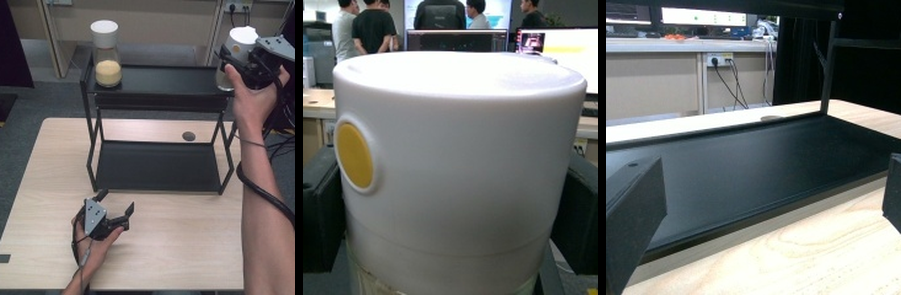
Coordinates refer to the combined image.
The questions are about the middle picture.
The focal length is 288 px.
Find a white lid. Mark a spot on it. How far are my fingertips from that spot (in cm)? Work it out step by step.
Where the fingertips would meet: at (437, 153), depth: about 11.2 cm
White lid: at (459, 150), depth: about 5.3 cm
Forward = object depth - fingertip depth = 5.3 - 11.2 = -5.9 cm
Right of the fingertips: about -0.1 cm
Down from the fingertips: about -0.4 cm
Total distance = sqrt(forward^2 + right^2 + down^2) = sqrt((-5.9)^2 + (-0.1)^2 + (-0.4)^2) = 5.9 cm
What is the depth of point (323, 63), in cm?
460.9
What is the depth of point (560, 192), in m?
0.07
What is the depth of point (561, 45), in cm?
169.5
